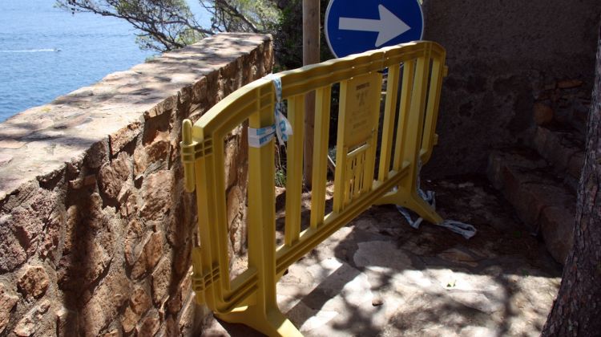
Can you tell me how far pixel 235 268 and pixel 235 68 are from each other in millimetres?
1130

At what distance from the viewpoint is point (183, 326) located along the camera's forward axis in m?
2.42

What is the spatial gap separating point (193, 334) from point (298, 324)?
1.77ft

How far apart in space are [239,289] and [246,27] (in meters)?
7.39

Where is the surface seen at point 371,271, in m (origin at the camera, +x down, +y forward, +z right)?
(0.62, 3.23, 0.43)

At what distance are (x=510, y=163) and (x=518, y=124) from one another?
0.42 meters

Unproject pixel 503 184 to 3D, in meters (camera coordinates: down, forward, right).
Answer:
(0.13, 4.29, 1.63)

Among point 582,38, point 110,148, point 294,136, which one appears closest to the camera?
point 110,148

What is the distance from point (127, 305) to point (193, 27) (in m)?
7.64

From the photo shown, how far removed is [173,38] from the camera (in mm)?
9227

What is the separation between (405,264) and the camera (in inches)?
131

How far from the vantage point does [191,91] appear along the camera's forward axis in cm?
223

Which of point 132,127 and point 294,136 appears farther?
point 294,136

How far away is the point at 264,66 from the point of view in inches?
140

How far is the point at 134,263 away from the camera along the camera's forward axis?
189 cm

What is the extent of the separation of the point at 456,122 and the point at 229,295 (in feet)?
9.79

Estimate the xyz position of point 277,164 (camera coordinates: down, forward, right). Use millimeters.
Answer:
(-32, 4805, -206)

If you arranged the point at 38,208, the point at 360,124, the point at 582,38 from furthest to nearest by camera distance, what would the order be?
the point at 582,38 > the point at 360,124 > the point at 38,208

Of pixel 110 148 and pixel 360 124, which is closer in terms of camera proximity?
pixel 110 148

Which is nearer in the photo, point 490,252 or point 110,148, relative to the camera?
point 110,148

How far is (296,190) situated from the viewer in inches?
98.0

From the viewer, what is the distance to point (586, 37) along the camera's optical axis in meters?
4.18

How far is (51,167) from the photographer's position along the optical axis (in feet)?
4.52
